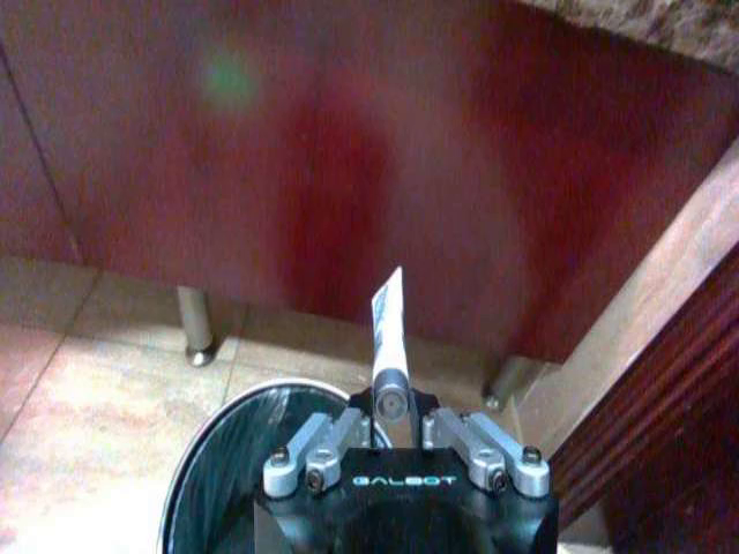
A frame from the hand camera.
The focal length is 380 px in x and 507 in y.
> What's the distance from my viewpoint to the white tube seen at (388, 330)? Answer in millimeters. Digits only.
231
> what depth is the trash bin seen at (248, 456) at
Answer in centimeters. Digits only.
45.4
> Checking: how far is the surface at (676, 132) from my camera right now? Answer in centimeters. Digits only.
40.0
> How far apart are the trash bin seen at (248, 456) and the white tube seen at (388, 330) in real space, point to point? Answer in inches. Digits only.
12.0
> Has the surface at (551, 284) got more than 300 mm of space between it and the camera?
Yes
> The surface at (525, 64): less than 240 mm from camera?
No
